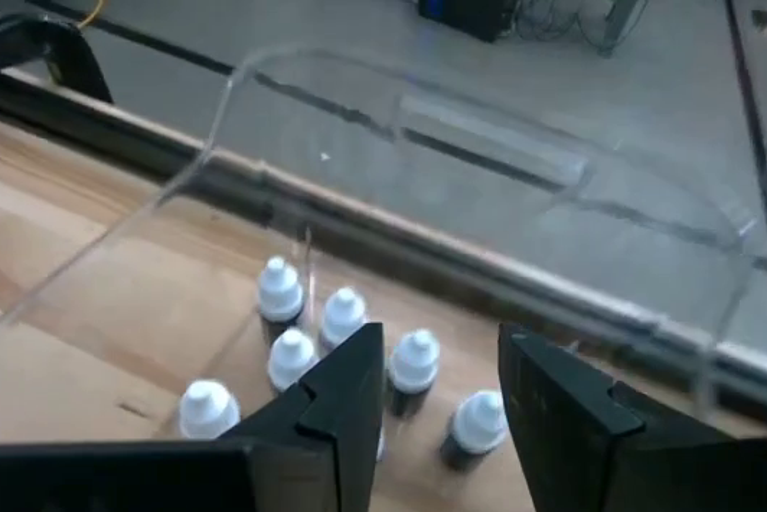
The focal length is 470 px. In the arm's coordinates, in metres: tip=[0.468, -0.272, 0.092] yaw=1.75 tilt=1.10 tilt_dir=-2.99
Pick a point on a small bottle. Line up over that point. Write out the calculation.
Small bottle: pixel (475, 437)
Spot straight below the gripper: (413, 476)
Error right in the image ≈ 0.019 m
Error up in the image ≈ 0.004 m
Image right, in the arm's axes = (cos(yaw), sin(yaw)) = (cos(1.75), sin(1.75)) = (-0.178, 0.984)
Image up, in the arm's axes = (-sin(yaw), cos(yaw)) = (-0.984, -0.178)
Move = error right · image right + error up · image up = 0.019 · (-0.178, 0.984) + 0.004 · (-0.984, -0.178) = (-0.007, 0.018) m
New position = tip + move = (0.468, -0.272) + (-0.007, 0.018) = (0.461, -0.254) m
Distance to move = √((-0.007)² + 0.018²) = 0.019 m
Lined up before the move (within 0.02 m)? 0.019 < 0.02, so yes
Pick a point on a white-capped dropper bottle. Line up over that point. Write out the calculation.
White-capped dropper bottle: pixel (293, 355)
Spot straight below the gripper: (413, 476)
Error right in the image ≈ -0.045 m
Error up in the image ≈ 0.024 m
Image right, in the arm's axes = (cos(yaw), sin(yaw)) = (cos(1.75), sin(1.75)) = (-0.178, 0.984)
Image up, in the arm's axes = (-sin(yaw), cos(yaw)) = (-0.984, -0.178)
Move = error right · image right + error up · image up = -0.045 · (-0.178, 0.984) + 0.024 · (-0.984, -0.178) = (-0.016, -0.049) m
New position = tip + move = (0.468, -0.272) + (-0.016, -0.049) = (0.452, -0.321) m
Distance to move = √((-0.016)² + (-0.049)²) = 0.052 m
Lined up before the move (within 0.02 m)? 0.052 ≥ 0.02, so no
